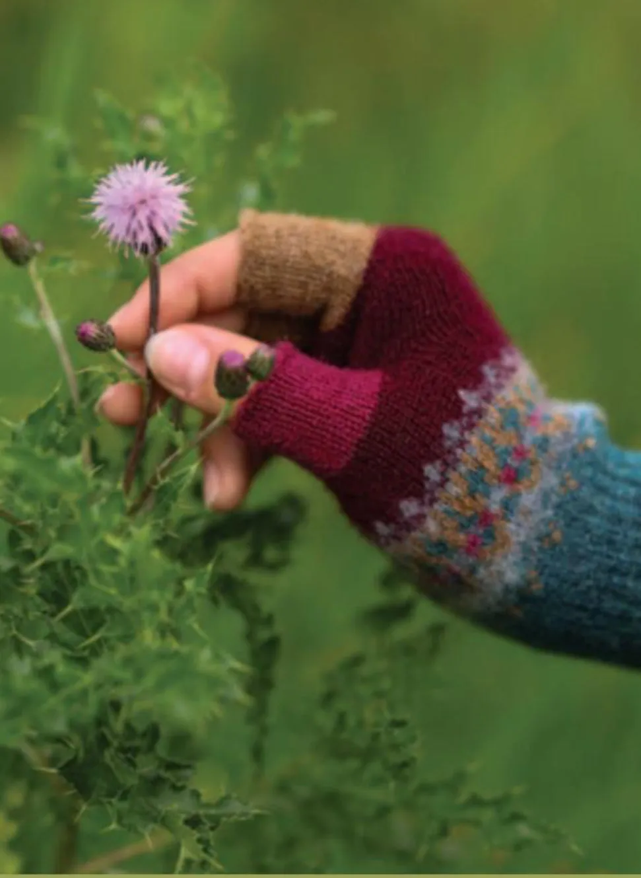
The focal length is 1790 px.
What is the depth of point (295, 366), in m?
0.505
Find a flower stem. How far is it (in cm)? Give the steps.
Position in the image: (149, 375)
Edge pixels: (128, 493), (156, 256)
Size in the image = √((156 - 128)² + (493 - 256)²) = 239 px
Real size ≈ 6.6 cm
Depth = focal length × real size / size in the image = 1790 × 6.6 / 239 = 49.4 cm
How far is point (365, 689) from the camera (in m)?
0.587
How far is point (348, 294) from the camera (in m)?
0.547
